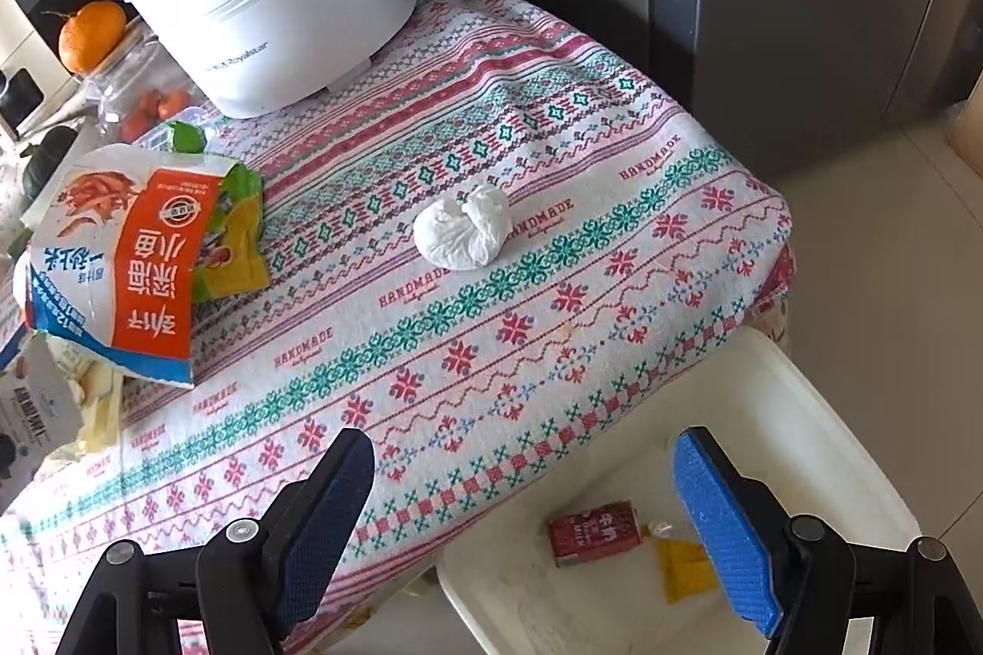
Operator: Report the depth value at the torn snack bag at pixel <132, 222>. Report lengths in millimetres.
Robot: 205 mm
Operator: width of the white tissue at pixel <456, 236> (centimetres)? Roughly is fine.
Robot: 5 cm
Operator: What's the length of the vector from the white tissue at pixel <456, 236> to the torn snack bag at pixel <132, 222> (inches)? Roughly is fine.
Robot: 8 in
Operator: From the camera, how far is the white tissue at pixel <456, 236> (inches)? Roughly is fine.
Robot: 8 in
